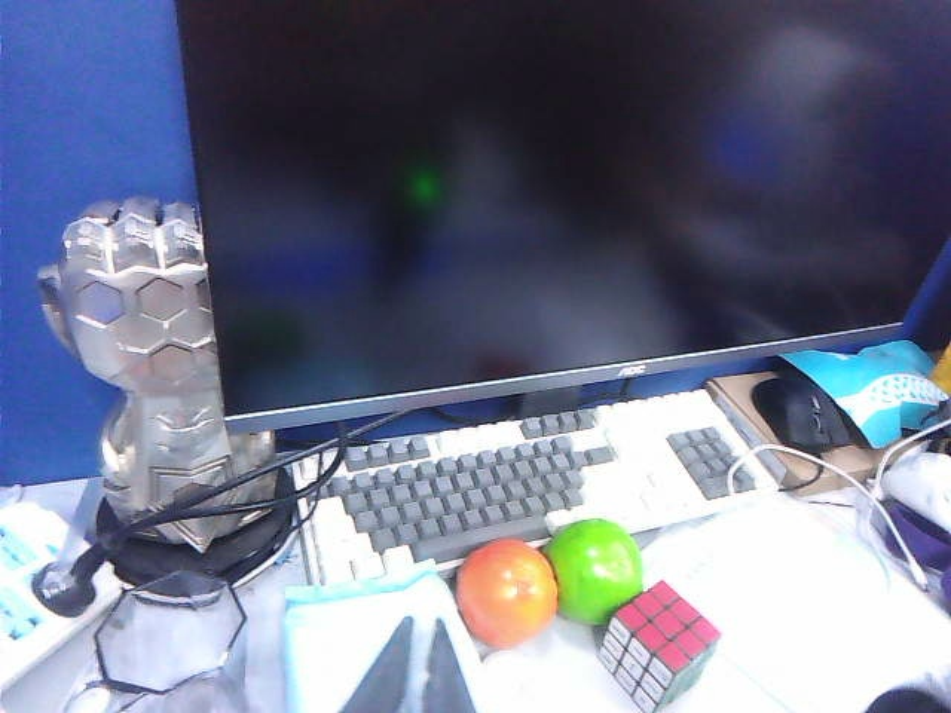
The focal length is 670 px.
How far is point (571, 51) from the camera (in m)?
0.360
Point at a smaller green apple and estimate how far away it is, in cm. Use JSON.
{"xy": [595, 568], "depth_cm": 50.3}
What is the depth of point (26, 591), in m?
0.415
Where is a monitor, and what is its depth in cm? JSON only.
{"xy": [565, 195], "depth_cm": 41.4}
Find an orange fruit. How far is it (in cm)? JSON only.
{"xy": [505, 593], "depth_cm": 48.0}
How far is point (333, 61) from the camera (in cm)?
31.9
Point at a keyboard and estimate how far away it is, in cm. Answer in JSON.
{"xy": [520, 482], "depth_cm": 60.1}
